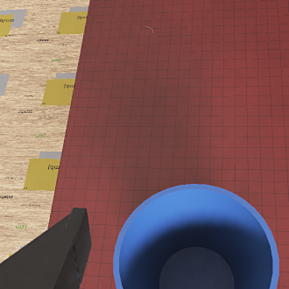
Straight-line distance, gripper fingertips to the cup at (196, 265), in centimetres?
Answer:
around 14.0cm
